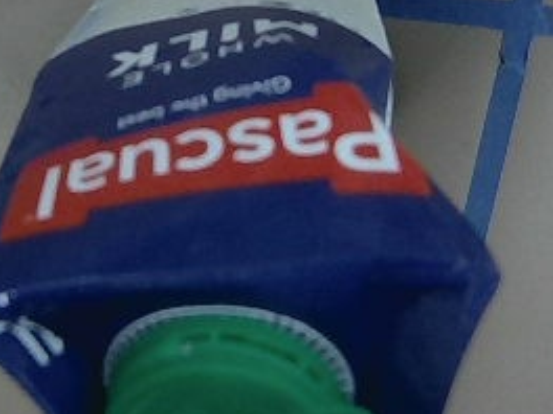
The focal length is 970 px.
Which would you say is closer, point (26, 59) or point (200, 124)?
point (200, 124)

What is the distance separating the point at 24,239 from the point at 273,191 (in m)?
0.034

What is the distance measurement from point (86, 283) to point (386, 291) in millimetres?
37

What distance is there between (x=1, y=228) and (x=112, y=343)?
0.023m

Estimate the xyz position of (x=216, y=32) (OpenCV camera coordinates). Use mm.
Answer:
(-10, -31, 172)

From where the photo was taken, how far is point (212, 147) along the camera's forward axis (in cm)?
14.0

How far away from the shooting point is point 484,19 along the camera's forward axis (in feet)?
1.080

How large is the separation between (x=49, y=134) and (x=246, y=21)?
0.149 ft

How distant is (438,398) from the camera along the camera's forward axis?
126 millimetres

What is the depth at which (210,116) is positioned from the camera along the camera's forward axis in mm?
147

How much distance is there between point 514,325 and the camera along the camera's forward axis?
14.97 inches

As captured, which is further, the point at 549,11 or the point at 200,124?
the point at 549,11

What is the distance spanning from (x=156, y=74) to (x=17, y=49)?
6.49 inches

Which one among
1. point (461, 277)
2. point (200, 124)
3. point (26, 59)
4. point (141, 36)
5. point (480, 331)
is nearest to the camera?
point (461, 277)

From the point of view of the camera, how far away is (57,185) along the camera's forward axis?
13.8cm

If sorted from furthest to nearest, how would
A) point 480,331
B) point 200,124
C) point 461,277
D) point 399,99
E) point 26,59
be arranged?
1. point 480,331
2. point 399,99
3. point 26,59
4. point 200,124
5. point 461,277

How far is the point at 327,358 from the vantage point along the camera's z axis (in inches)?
4.96

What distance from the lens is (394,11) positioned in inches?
12.73

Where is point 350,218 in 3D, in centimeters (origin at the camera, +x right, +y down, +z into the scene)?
(0.9, 0.1, 12.5)

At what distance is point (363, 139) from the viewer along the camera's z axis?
0.449 feet

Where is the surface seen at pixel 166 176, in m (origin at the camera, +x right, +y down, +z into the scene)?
(-0.015, -0.004, 0.135)

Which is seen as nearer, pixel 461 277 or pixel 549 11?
pixel 461 277

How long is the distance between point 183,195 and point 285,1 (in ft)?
0.235
